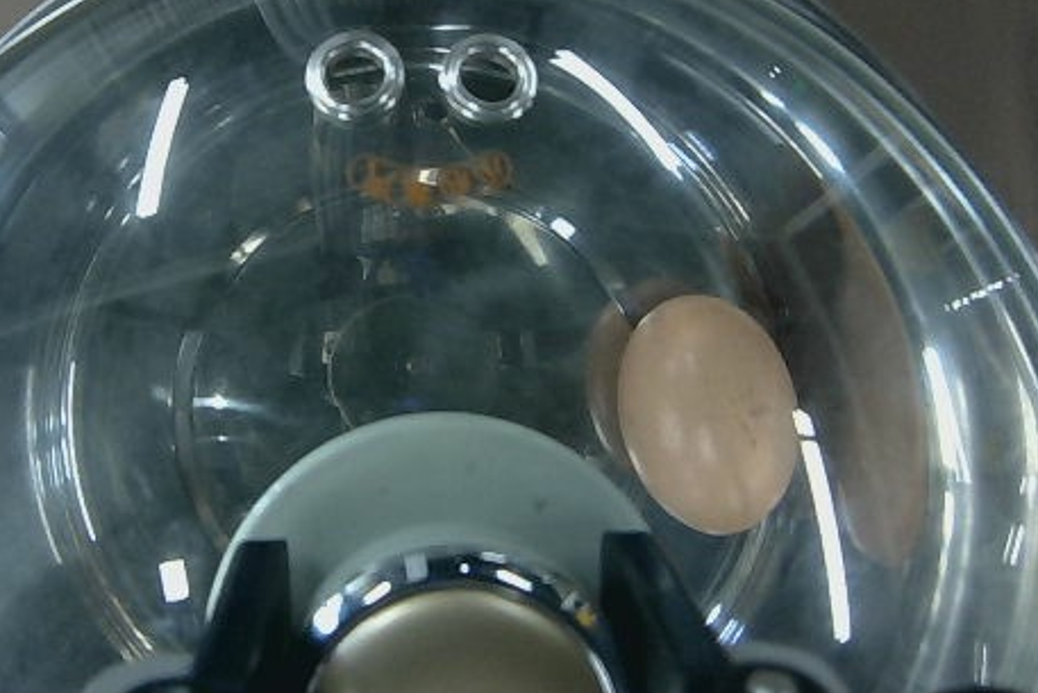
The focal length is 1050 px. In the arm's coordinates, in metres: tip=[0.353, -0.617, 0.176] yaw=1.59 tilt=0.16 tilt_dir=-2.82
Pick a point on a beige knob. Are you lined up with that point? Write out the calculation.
Beige knob: pixel (453, 671)
Spot straight below the gripper: (441, 594)
Error right in the picture ≈ 0.001 m
Error up in the picture ≈ 0.000 m
Picture right, in the arm's axes = (cos(yaw), sin(yaw)) = (cos(1.59), sin(1.59)) = (-0.019, 1.000)
Picture up, in the arm's axes = (-sin(yaw), cos(yaw)) = (-1.000, -0.019)
Move = error right · picture right + error up · picture up = 0.001 · (-0.019, 1.000) + 0.000 · (-1.000, -0.019) = (0.000, 0.001) m
Target = tip + move = (0.353, -0.617) + (0.000, 0.001) = (0.353, -0.616) m
Length of the move = √(0.000² + 0.001²) = 0.001 m
Lined up (within 0.02 m)? 0.001 < 0.02, so yes
